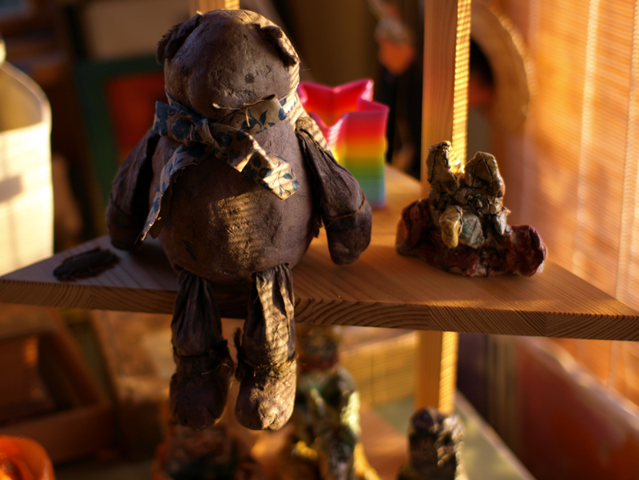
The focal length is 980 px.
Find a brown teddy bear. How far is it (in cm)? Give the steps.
Location: (235, 209)
Opposite edges: (228, 10), (241, 423)
Span in pixels = sqrt((241 - 228)**2 + (423 - 10)**2) = 413 px
True span ~ 29.8 cm
Distance from the camera = focal length * true span / span in pixels = 980 * 29.8 / 413 = 70.7 cm
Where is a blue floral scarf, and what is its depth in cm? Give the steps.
Location: (224, 146)
Opposite edges: (167, 162), (303, 112)
Span in pixels = sqrt((303 - 167)**2 + (162 - 112)**2) = 145 px
True span ~ 10.0 cm
Distance from the camera = focal length * true span / span in pixels = 980 * 10.0 / 145 = 67.6 cm
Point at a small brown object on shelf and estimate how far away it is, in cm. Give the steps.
Location: (468, 220)
Opposite edges: (426, 177), (533, 274)
Span in pixels = sqrt((533 - 426)**2 + (274 - 177)**2) = 144 px
True span ~ 11.1 cm
Distance from the camera = focal length * true span / span in pixels = 980 * 11.1 / 144 = 75.5 cm
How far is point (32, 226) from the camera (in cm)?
99.8
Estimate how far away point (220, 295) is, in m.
0.743
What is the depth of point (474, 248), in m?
0.755
